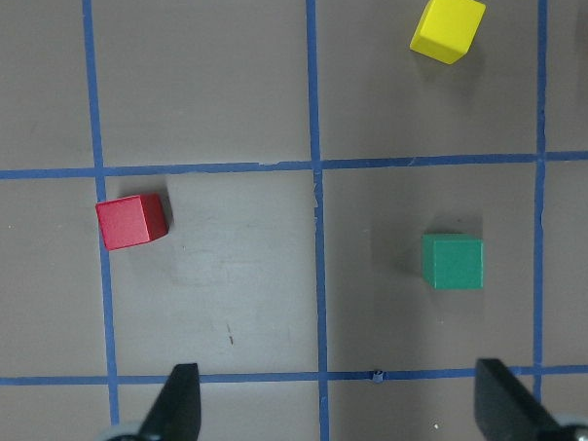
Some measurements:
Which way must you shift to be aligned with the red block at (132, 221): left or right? It's left for the red block at (132, 221).
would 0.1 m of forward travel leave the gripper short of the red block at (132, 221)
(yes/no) yes
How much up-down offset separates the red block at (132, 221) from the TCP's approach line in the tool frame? About 0.012 m up.
